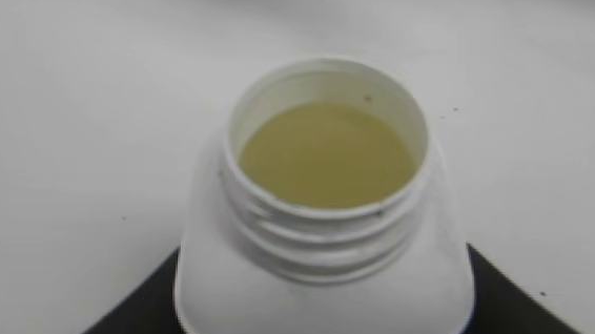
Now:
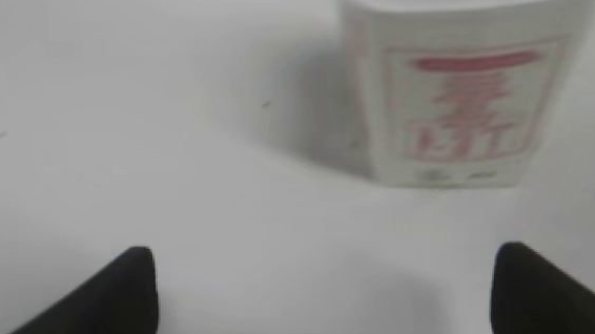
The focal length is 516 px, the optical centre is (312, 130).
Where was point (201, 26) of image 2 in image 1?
[84, 214]
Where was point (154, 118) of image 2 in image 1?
[4, 326]
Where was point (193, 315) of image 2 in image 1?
out of view
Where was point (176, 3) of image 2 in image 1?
[64, 184]
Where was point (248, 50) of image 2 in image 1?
[127, 249]
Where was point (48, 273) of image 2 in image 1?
out of view
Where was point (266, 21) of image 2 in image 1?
[154, 214]
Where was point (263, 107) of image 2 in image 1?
hidden
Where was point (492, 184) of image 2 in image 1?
out of view
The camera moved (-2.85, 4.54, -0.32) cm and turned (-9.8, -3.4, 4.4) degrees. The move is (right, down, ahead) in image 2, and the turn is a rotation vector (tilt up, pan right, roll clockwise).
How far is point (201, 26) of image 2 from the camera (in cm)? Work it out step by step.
Same point in image 1: (84, 214)
Lens distortion: small
With the camera's turn undone = (84, 214) rotated by (9.8, 3.4, -4.4) degrees = (126, 140)
Shift in y = 140 − 26 = 114 px
Pixels from centre = 140 − 130 = 10 px
Depth = (focal length × move down − pixels from centre × move ahead) ÷ shift = (516 × 4.54 − 10 × (-0.32)) ÷ 114 = (2342.64 − (-3.2)) ÷ 114 = 2345.84 ÷ 114 = 20.6 cm
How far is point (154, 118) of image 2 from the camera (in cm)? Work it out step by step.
Same point in image 1: (4, 326)
Lens distortion: small
With the camera's turn undone = (4, 326) rotated by (9.8, 3.4, -4.4) degrees = (69, 246)
Shift in y = 246 − 118 = 128 px
Pixels from centre = 246 − 130 = 116 px
Depth = (focal length × move down − pixels from centre × move ahead) ÷ shift = (516 × 4.54 − 116 × (-0.32)) ÷ 128 = (2342.64 − (-37.12)) ÷ 128 = 2379.76 ÷ 128 = 18.6 cm
